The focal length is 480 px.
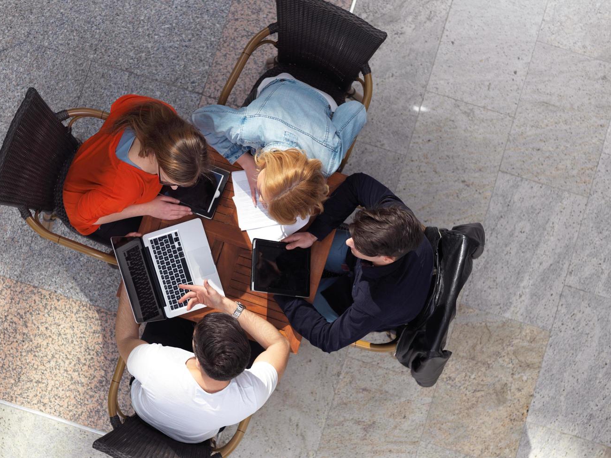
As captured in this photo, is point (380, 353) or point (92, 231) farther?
point (380, 353)

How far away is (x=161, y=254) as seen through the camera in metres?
1.93

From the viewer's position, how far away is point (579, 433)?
2724 mm

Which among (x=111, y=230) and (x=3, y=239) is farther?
(x=3, y=239)

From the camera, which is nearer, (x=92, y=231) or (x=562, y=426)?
(x=92, y=231)

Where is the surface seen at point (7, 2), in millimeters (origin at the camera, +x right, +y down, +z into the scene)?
(-1703, -1296, 2721)

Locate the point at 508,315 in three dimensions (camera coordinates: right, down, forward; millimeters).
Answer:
(1140, 486, 2738)

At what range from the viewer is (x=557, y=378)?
8.95ft

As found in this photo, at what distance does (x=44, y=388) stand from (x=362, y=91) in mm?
2405

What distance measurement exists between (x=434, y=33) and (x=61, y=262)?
8.10 feet

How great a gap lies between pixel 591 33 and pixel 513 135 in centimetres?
75

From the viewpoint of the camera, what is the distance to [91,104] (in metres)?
2.69

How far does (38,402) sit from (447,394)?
7.36 ft

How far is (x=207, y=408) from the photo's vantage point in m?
1.76

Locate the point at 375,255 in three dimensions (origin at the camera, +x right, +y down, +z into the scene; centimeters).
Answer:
(24, 9, 169)

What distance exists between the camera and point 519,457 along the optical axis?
8.89 ft

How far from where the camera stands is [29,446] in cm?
260

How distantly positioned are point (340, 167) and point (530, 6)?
1562 millimetres

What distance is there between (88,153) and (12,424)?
1716 millimetres

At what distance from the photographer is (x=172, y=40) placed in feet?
8.94

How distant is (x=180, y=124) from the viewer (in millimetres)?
1731
